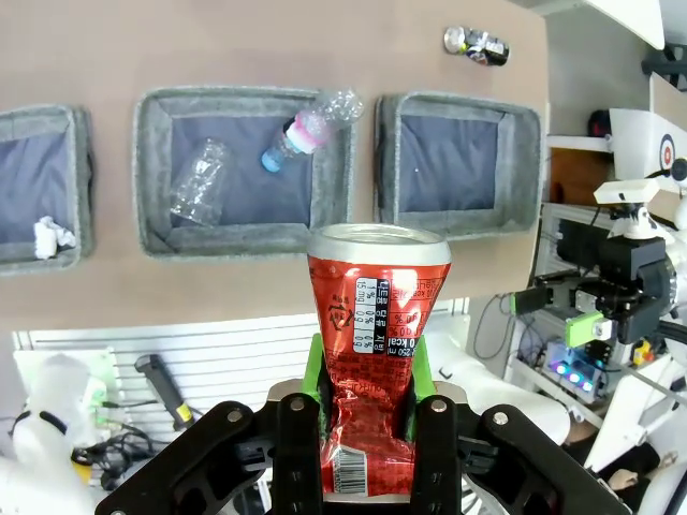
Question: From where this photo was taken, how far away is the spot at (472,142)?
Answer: About 640 mm.

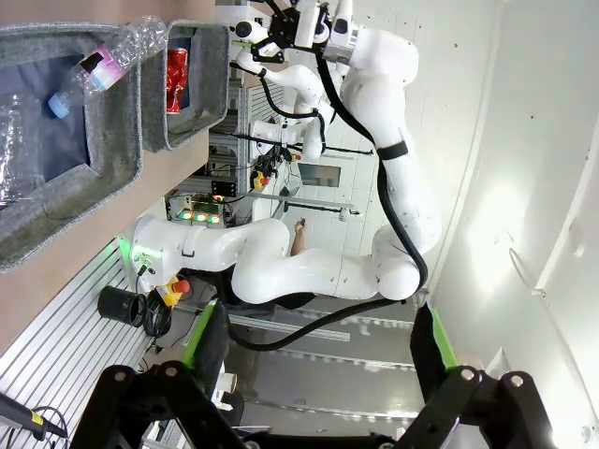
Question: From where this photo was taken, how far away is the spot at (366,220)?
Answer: About 3570 mm.

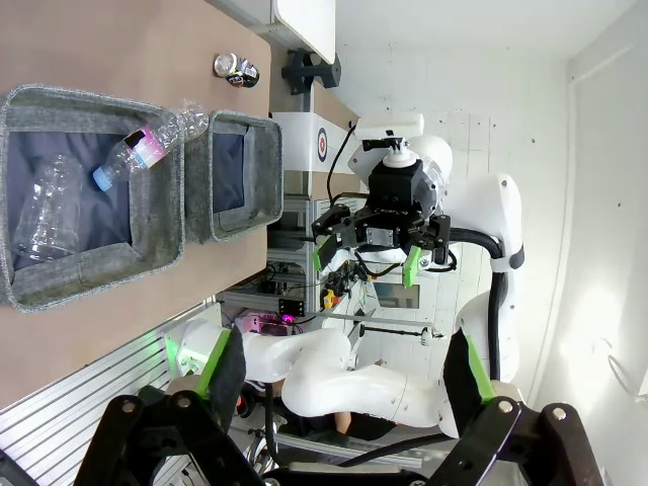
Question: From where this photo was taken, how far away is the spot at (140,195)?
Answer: About 501 mm.

